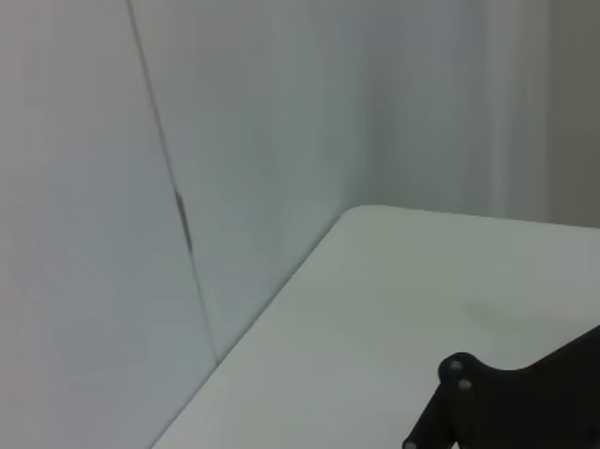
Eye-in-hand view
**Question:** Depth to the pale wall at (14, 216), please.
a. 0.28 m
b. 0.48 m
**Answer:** b

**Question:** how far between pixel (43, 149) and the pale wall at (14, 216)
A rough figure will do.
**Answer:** 0.04 m.

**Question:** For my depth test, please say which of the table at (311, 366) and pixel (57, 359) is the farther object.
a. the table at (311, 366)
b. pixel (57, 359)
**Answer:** a

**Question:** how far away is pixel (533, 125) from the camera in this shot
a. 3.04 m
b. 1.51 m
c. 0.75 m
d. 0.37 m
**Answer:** b

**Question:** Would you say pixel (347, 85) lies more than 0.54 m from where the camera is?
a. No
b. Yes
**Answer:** b

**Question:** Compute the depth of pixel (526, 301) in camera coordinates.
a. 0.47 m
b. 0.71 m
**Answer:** b

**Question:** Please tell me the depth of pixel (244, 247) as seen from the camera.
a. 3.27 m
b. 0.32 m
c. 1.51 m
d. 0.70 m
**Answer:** d

